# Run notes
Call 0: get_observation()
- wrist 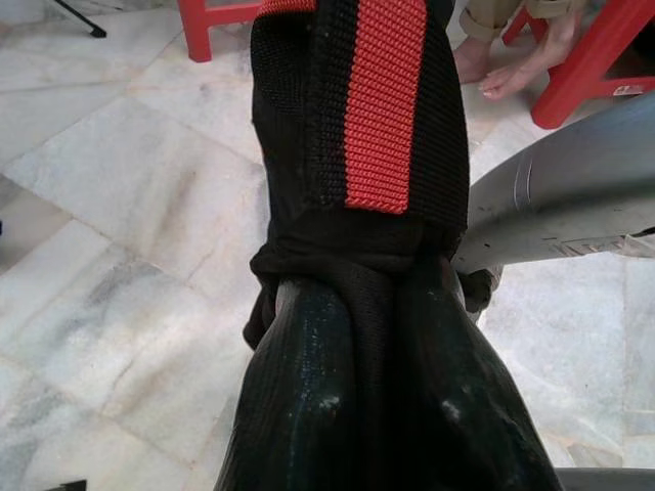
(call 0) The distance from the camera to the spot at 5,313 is 824 mm.
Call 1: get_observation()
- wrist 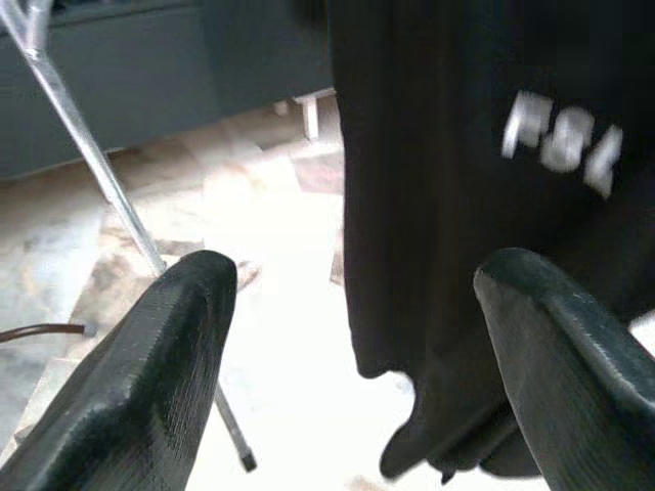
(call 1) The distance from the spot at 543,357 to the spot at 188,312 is 62 mm.
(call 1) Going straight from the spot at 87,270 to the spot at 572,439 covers 1268 mm.
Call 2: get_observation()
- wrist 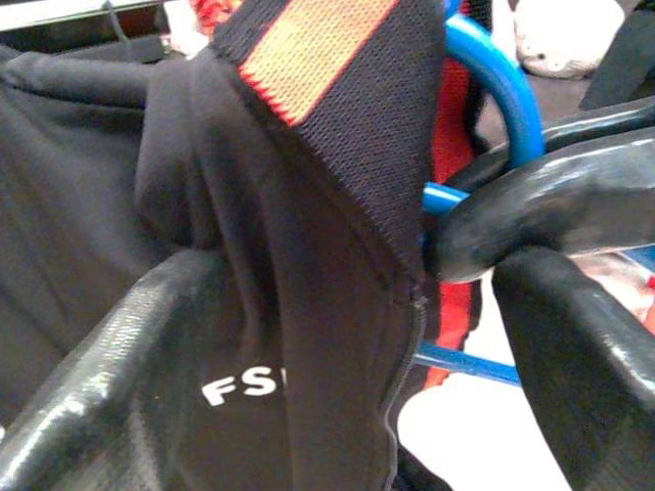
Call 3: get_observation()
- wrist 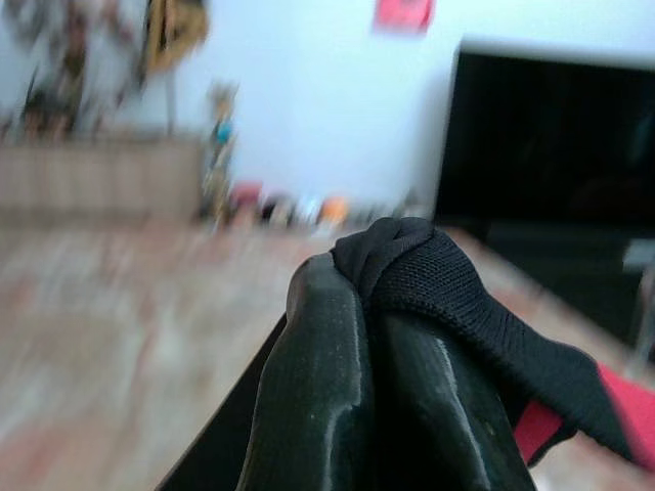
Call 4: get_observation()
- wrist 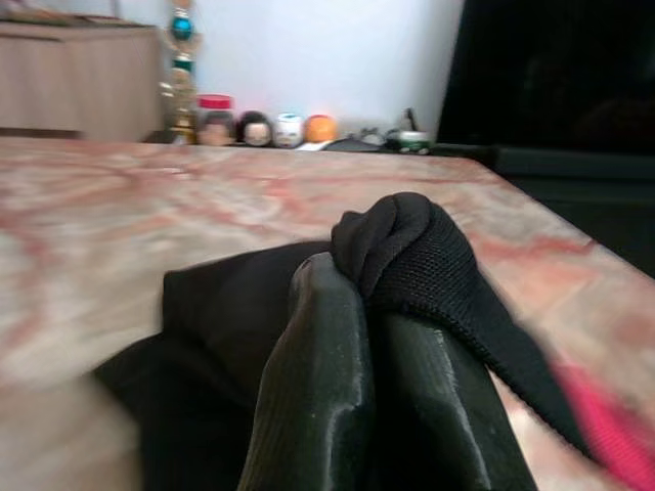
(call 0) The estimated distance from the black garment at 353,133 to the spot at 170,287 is 857 mm.
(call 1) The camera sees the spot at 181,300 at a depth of 72 mm.
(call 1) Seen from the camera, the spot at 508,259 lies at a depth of 93 mm.
